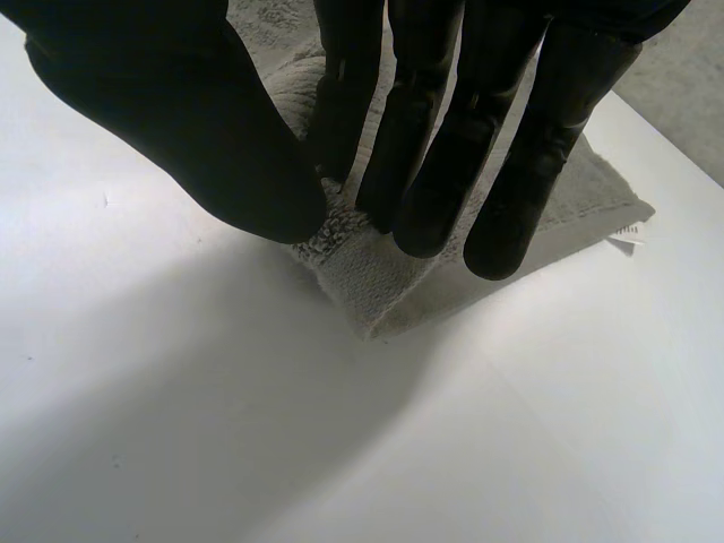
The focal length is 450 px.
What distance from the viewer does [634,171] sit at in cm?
44.4

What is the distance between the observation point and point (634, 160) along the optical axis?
464 mm

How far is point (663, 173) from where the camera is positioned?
477 millimetres

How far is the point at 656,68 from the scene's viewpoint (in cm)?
55.0

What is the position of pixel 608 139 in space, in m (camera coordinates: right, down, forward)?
(0.265, -0.136, 0.468)

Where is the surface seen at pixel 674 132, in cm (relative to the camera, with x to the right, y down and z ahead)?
(40.0, -17.0, 55.7)

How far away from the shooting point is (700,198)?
1.568ft

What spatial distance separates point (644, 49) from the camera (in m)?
0.551

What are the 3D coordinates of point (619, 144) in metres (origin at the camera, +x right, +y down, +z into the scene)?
(0.280, -0.133, 0.474)

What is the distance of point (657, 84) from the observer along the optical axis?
0.554 metres

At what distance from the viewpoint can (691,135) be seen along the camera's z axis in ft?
1.796

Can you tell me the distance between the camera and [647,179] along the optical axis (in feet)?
1.461
